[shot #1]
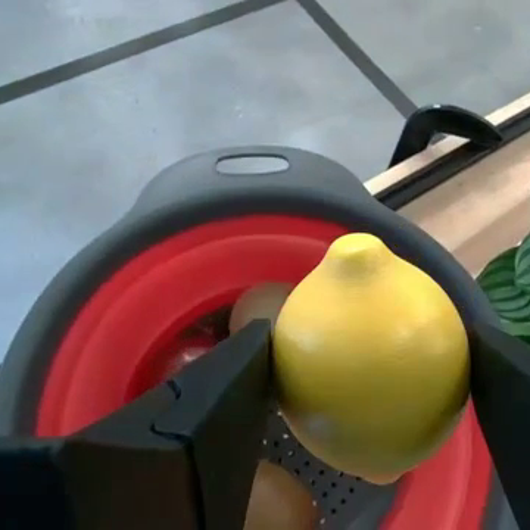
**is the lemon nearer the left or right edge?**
right

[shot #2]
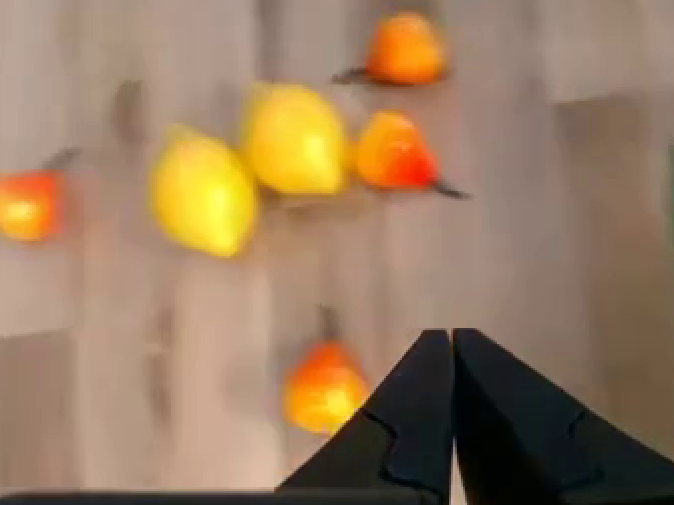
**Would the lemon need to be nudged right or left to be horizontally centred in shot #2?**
right

